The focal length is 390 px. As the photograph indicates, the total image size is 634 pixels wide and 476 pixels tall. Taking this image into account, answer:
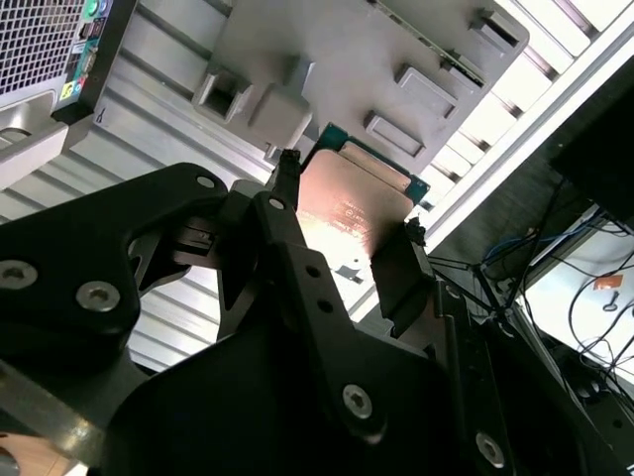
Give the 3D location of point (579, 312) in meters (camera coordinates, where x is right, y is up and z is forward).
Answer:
(0.972, -0.282, 1.433)

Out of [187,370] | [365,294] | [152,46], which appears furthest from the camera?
[365,294]

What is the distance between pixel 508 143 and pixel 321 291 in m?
0.36

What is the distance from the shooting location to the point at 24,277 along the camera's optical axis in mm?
60

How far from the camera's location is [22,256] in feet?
0.21

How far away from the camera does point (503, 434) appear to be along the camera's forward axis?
71 mm

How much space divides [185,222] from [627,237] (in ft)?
5.08

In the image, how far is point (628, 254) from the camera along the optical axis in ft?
4.21

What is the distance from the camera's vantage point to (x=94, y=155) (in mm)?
389

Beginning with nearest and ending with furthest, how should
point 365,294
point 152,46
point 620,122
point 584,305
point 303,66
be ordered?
point 303,66, point 152,46, point 365,294, point 620,122, point 584,305

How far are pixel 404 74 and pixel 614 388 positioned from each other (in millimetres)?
2031

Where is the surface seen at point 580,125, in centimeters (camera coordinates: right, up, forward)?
(81.8, 34.2, 120.1)

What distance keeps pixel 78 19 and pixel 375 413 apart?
12.82 inches

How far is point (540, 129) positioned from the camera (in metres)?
0.36

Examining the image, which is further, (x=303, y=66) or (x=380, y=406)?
(x=303, y=66)

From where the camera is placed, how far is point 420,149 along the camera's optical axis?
0.36 meters

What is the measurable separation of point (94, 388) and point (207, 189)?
56 mm

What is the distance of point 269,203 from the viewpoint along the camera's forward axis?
0.353 ft

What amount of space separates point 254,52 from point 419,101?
5.86 inches

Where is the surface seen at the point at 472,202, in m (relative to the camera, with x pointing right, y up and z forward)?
(0.162, 0.035, 0.406)

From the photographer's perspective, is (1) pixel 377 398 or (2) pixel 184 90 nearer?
(1) pixel 377 398

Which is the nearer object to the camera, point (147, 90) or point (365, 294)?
point (147, 90)

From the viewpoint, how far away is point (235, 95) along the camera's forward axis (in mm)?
311
